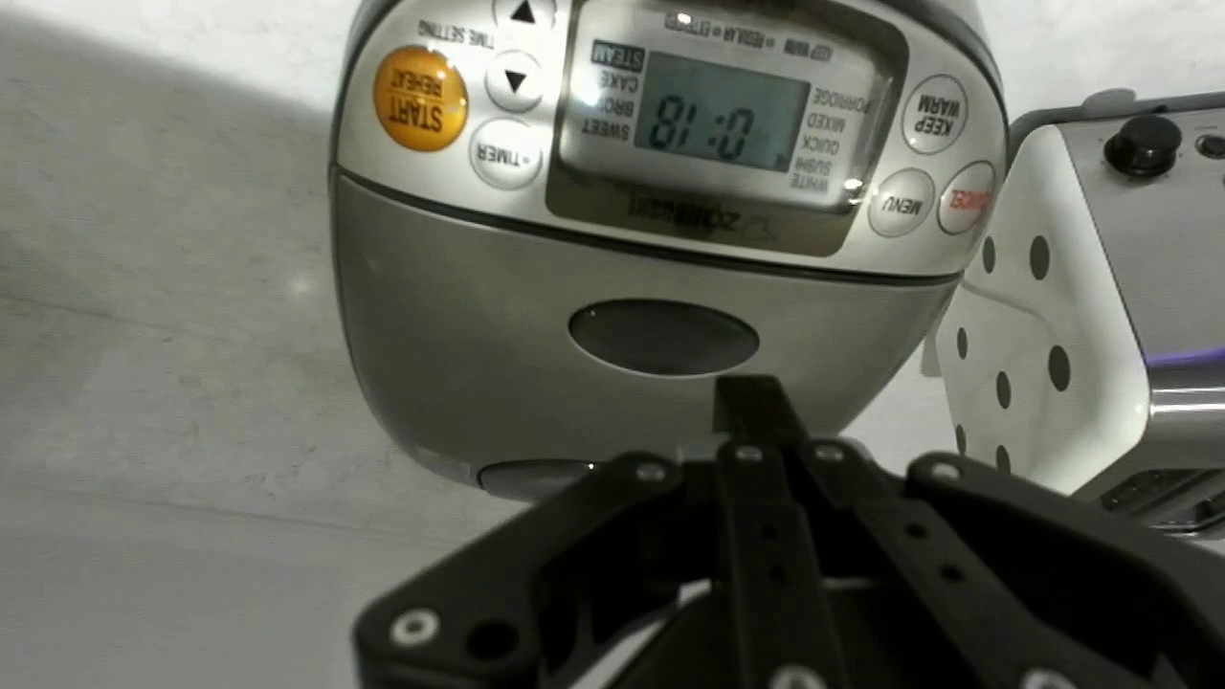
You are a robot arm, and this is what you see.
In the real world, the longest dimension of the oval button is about 2.4 inches.
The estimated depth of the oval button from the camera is 8.7 inches.
